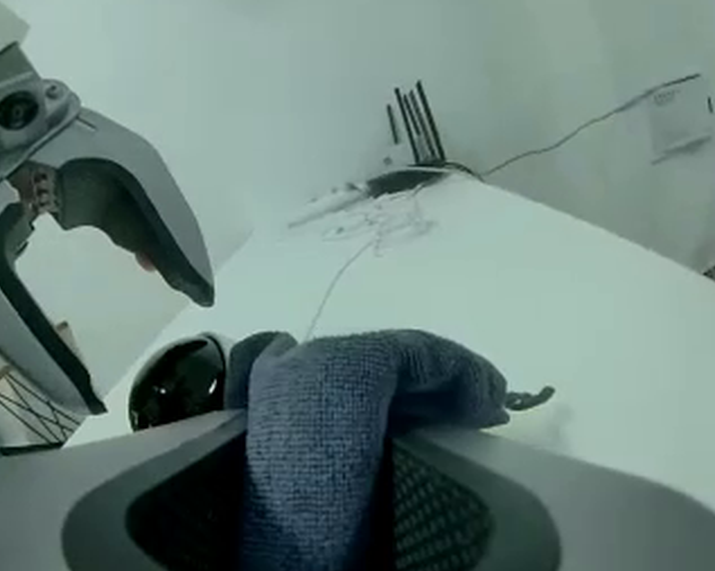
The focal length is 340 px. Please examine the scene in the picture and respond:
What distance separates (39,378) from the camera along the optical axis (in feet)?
0.312

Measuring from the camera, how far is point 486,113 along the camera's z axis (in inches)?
36.05

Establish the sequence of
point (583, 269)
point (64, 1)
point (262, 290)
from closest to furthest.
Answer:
point (583, 269)
point (262, 290)
point (64, 1)

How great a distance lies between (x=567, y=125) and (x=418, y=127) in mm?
510

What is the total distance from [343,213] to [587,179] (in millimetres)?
722

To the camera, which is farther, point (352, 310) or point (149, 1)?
point (149, 1)

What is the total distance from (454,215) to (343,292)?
217 millimetres

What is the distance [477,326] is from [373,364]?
0.192 meters

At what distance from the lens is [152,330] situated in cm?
117.7

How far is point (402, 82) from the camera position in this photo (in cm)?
88.3

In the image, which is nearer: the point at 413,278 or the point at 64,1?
the point at 413,278

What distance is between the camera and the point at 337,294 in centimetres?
40.1

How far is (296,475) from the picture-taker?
74 millimetres

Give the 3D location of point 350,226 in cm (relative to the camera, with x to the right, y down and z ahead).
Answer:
(-1.2, -11.1, 63.8)

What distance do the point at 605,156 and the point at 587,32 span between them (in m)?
0.351

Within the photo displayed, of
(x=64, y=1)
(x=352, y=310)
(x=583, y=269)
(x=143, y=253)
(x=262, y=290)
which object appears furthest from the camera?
(x=64, y=1)

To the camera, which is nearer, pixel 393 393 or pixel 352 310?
pixel 393 393

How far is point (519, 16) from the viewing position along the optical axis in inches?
30.93

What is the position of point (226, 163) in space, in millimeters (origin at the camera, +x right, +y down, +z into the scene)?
(-405, -377, 962)

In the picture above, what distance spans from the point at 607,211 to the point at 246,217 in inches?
44.72

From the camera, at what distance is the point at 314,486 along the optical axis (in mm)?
74

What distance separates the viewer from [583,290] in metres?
0.239

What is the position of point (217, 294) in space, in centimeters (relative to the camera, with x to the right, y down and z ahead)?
(-25.3, 2.0, 58.7)
